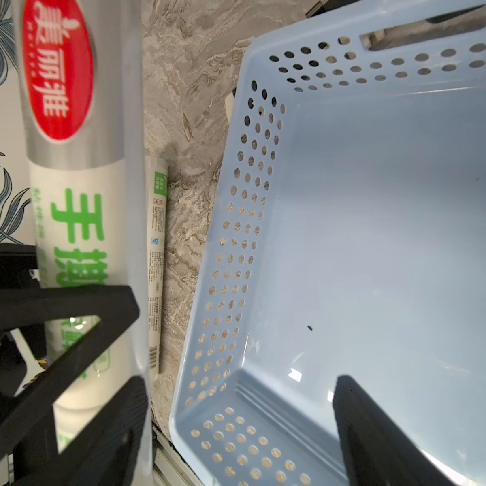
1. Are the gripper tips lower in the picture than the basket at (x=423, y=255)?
yes
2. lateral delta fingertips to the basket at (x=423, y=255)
13.3 centimeters to the right
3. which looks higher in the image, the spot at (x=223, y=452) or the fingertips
the fingertips
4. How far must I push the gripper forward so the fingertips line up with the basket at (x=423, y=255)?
approx. 11.6 centimeters
